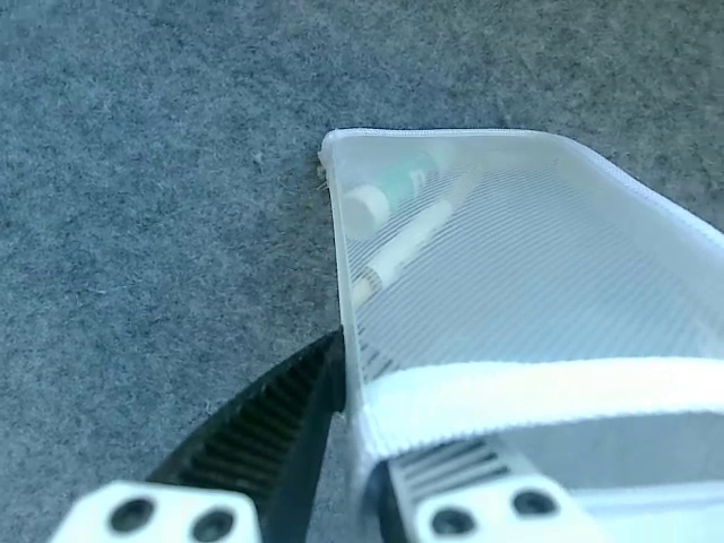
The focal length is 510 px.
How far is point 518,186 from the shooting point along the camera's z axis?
0.249 meters

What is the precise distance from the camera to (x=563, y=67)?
276 mm

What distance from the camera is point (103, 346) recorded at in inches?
10.34

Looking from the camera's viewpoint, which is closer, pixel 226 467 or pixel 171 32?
pixel 226 467

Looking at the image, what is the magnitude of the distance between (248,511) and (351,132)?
0.222 m

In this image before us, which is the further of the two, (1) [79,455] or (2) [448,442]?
(1) [79,455]

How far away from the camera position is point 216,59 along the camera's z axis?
0.910 feet

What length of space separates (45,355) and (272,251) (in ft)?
0.413

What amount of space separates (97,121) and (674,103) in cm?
30.8

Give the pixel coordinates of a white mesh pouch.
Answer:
[510, 260]

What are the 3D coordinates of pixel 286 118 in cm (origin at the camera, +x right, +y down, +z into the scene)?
(-3.9, -8.2, 27.5)

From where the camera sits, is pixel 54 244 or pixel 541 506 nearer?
pixel 541 506

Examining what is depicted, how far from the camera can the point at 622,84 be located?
276mm

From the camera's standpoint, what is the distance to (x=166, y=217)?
0.883 feet

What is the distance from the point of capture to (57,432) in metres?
0.258

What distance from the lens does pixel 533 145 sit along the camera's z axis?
264 millimetres

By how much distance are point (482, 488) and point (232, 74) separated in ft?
0.852

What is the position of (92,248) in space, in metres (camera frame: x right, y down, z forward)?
(-0.139, -0.012, 0.267)
